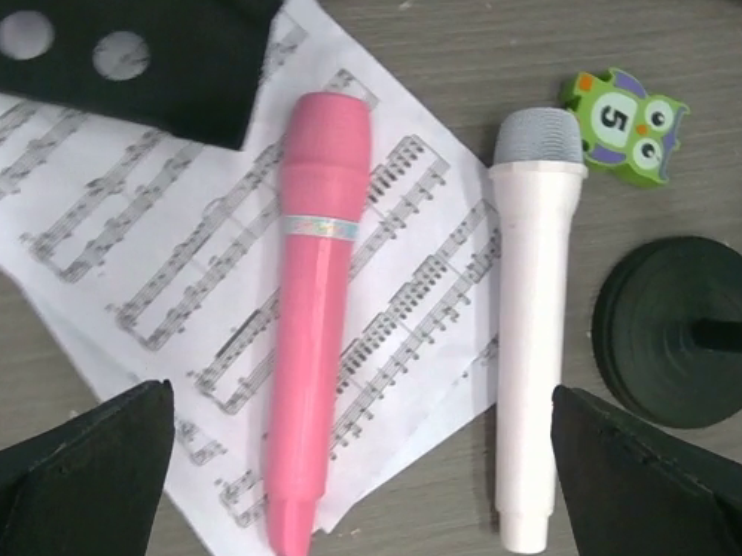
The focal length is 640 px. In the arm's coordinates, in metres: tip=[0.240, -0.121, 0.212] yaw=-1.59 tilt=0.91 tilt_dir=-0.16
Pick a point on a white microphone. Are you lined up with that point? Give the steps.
White microphone: at (540, 170)
Going straight down, the gripper lands at: (306, 365)
Offset right in the image: about 0.113 m
Offset up in the image: about 0.095 m
Image right, in the arm's axes = (cos(yaw), sin(yaw)) = (cos(-1.59), sin(-1.59)) = (-0.019, -1.000)
Image up, in the arm's axes = (-sin(yaw), cos(yaw)) = (1.000, -0.019)
Move = offset right * image right + offset up * image up = 0.113 * (-0.019, -1.000) + 0.095 * (1.000, -0.019) = (0.093, -0.115) m
New position = tip + move = (0.240, -0.121) + (0.093, -0.115) = (0.333, -0.236) m
Length of the move = sqrt(0.093^2 + (-0.115)^2) = 0.148 m
Lined up (within 0.02 m)? 0.148 >= 0.02, so no
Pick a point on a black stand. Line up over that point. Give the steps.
Black stand: at (689, 336)
Going straight down, the gripper lands at: (306, 365)
Offset right in the image: about 0.215 m
Offset up in the image: about 0.013 m
Image right, in the arm's axes = (cos(yaw), sin(yaw)) = (cos(-1.59), sin(-1.59)) = (-0.019, -1.000)
Image up, in the arm's axes = (-sin(yaw), cos(yaw)) = (1.000, -0.019)
Move = offset right * image right + offset up * image up = 0.215 * (-0.019, -1.000) + 0.013 * (1.000, -0.019) = (0.009, -0.215) m
New position = tip + move = (0.240, -0.121) + (0.009, -0.215) = (0.249, -0.336) m
Length of the move = sqrt(0.009^2 + (-0.215)^2) = 0.215 m
Lined up before the move (within 0.02 m)? 0.215 >= 0.02, so no
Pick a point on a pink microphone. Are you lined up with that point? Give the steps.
Pink microphone: at (326, 173)
Going straight down, the gripper lands at: (306, 365)
Offset right in the image: about 0.008 m
Offset up in the image: about 0.090 m
Image right, in the arm's axes = (cos(yaw), sin(yaw)) = (cos(-1.59), sin(-1.59)) = (-0.019, -1.000)
Image up, in the arm's axes = (-sin(yaw), cos(yaw)) = (1.000, -0.019)
Move = offset right * image right + offset up * image up = 0.008 * (-0.019, -1.000) + 0.090 * (1.000, -0.019) = (0.090, -0.010) m
New position = tip + move = (0.240, -0.121) + (0.090, -0.010) = (0.330, -0.131) m
Length of the move = sqrt(0.090^2 + (-0.010)^2) = 0.091 m
Lined up (within 0.02 m)? 0.091 >= 0.02, so no
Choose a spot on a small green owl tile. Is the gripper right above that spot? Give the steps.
Small green owl tile: at (628, 118)
Going straight down, the gripper lands at: (306, 365)
Offset right in the image: about 0.177 m
Offset up in the image: about 0.133 m
Image right, in the arm's axes = (cos(yaw), sin(yaw)) = (cos(-1.59), sin(-1.59)) = (-0.019, -1.000)
Image up, in the arm's axes = (-sin(yaw), cos(yaw)) = (1.000, -0.019)
Move = offset right * image right + offset up * image up = 0.177 * (-0.019, -1.000) + 0.133 * (1.000, -0.019) = (0.130, -0.180) m
New position = tip + move = (0.240, -0.121) + (0.130, -0.180) = (0.370, -0.301) m
Length of the move = sqrt(0.130^2 + (-0.180)^2) = 0.222 m
Lined up (within 0.02 m)? 0.222 >= 0.02, so no
